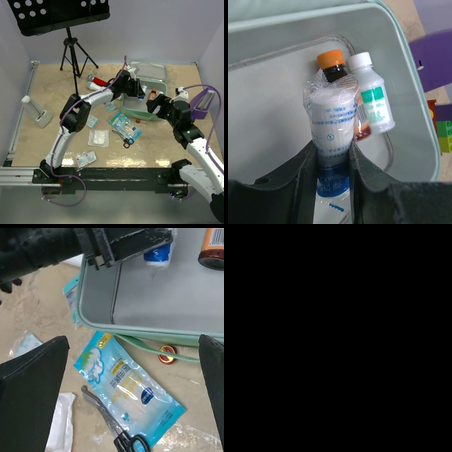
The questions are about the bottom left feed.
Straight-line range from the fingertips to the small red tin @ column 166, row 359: 18cm.
